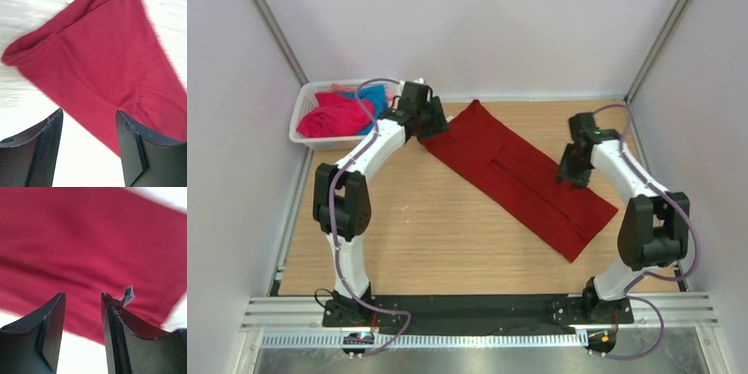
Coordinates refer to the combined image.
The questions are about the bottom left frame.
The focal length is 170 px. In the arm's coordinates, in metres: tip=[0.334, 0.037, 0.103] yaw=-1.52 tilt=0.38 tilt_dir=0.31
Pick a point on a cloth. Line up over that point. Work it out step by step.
Cloth: at (76, 227)
Where the gripper would land: (90, 255)
Error right in the image ≈ -0.018 m
Error up in the image ≈ 0.037 m
Image right, in the arm's axes = (cos(yaw), sin(yaw)) = (cos(-1.52), sin(-1.52)) = (0.051, -0.999)
Image up, in the arm's axes = (-sin(yaw), cos(yaw)) = (0.999, 0.051)
Move = error right × image right + error up × image up = -0.018 × (0.051, -0.999) + 0.037 × (0.999, 0.051) = (0.036, 0.020) m
Goal = tip + move = (0.334, 0.037) + (0.036, 0.020) = (0.370, 0.057) m
Length of the move = √(0.036² + 0.020²) = 0.041 m
Lined up to begin with (within 0.02 m)? 0.041 ≥ 0.02, so no
